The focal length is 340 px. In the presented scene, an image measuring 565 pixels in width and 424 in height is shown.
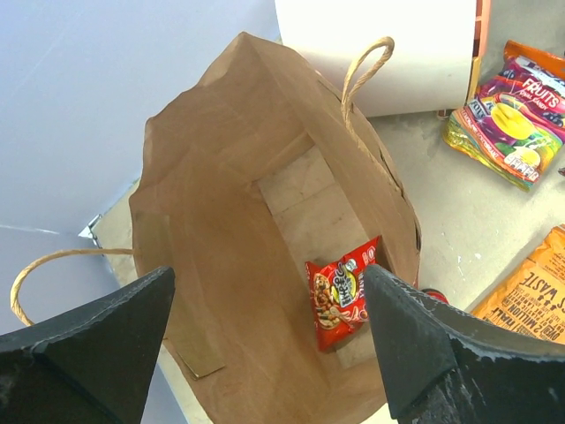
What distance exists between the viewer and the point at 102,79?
19.32 inches

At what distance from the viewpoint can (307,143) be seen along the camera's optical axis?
0.50 metres

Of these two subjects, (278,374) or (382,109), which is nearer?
(278,374)

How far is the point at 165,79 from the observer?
550 millimetres

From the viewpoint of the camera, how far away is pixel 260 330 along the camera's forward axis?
0.37m

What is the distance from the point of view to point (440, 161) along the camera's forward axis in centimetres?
46.1

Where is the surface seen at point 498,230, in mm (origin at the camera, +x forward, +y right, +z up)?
(422, 262, -20)

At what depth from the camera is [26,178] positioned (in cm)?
53.4

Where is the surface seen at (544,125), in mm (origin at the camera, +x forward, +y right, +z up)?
(391, 297, 103)

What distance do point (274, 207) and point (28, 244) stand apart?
433mm

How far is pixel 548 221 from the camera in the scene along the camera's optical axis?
1.326 ft

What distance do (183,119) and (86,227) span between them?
49.5 centimetres

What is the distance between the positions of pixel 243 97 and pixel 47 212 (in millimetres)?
475

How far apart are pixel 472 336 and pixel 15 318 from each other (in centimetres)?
59.2

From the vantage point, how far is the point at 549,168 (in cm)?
41.4

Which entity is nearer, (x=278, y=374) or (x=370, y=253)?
(x=278, y=374)

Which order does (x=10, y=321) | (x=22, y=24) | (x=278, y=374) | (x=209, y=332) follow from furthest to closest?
(x=10, y=321)
(x=22, y=24)
(x=278, y=374)
(x=209, y=332)

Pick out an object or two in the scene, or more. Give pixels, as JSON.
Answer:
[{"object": "twine handle", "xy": [362, 79]}]
